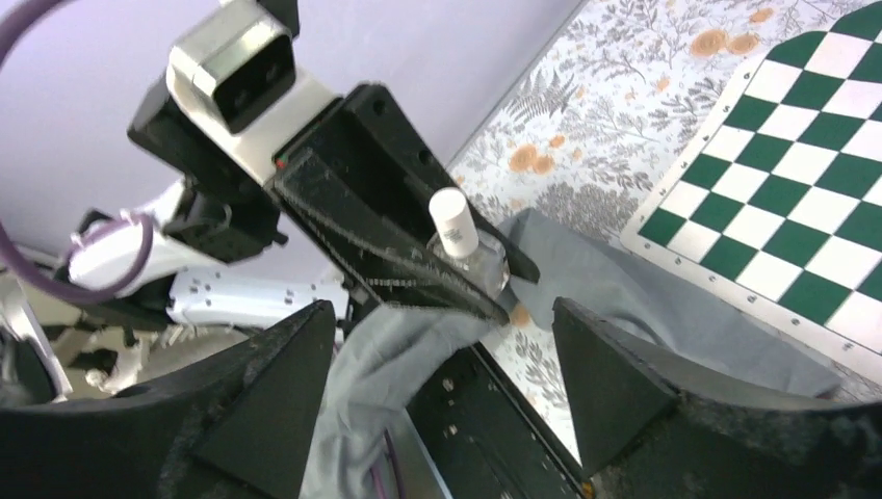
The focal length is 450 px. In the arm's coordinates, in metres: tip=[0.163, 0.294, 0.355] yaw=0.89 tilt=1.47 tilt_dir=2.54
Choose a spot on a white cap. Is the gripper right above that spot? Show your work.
White cap: at (448, 203)
Spot straight below the gripper: (702, 447)
Gap right in the image ~ -0.003 m
Gap up in the image ~ 0.052 m
Image right, in the arm's axes = (cos(yaw), sin(yaw)) = (cos(0.89), sin(0.89)) = (0.629, 0.777)
Image up, in the arm's axes = (-sin(yaw), cos(yaw)) = (-0.777, 0.629)
Move = gap right * image right + gap up * image up = -0.003 * (0.629, 0.777) + 0.052 * (-0.777, 0.629) = (-0.042, 0.030) m
New position = tip + move = (0.163, 0.294) + (-0.042, 0.030) = (0.121, 0.324) m
Length of the move = sqrt((-0.042)**2 + 0.030**2) = 0.052 m
Lined up (within 0.02 m)? 0.052 >= 0.02, so no
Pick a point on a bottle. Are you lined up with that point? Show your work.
Bottle: at (464, 244)
Spot straight below the gripper: (702, 447)
Gap right in the image ~ -0.010 m
Gap up in the image ~ 0.044 m
Image right, in the arm's axes = (cos(yaw), sin(yaw)) = (cos(0.89), sin(0.89)) = (0.629, 0.777)
Image up, in the arm's axes = (-sin(yaw), cos(yaw)) = (-0.777, 0.629)
Move = gap right * image right + gap up * image up = -0.010 * (0.629, 0.777) + 0.044 * (-0.777, 0.629) = (-0.040, 0.020) m
New position = tip + move = (0.163, 0.294) + (-0.040, 0.020) = (0.123, 0.314) m
Length of the move = sqrt((-0.040)**2 + 0.020**2) = 0.045 m
Lined up (within 0.02 m)? 0.045 >= 0.02, so no
